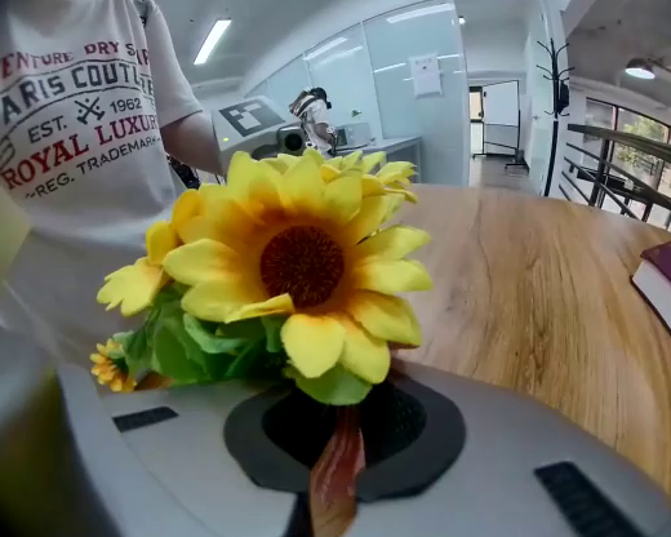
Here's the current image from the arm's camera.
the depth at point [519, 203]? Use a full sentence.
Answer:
The distance between the lens and point [519, 203] is 0.287 m.
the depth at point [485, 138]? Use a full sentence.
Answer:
The distance between the lens and point [485, 138] is 2.942 m.
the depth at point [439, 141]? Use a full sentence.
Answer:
The distance between the lens and point [439, 141] is 1.826 m.
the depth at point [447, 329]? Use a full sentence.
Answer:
The distance between the lens and point [447, 329] is 0.162 m.
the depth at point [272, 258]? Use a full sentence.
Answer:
The distance between the lens and point [272, 258] is 0.097 m.
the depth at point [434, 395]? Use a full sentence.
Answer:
The distance between the lens and point [434, 395] is 0.060 m.
